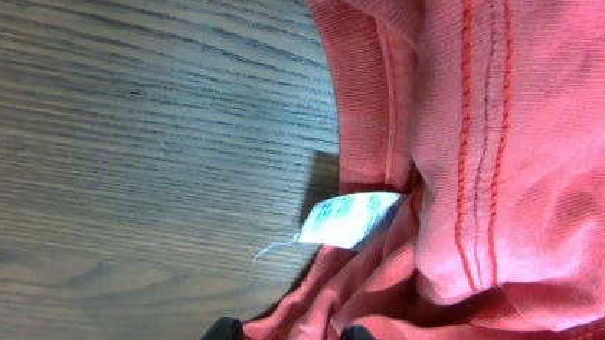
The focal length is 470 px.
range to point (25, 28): 0.117 m
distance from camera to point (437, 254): 0.123 m
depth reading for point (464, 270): 0.124 m
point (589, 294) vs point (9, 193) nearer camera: point (589, 294)
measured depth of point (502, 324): 0.139 m
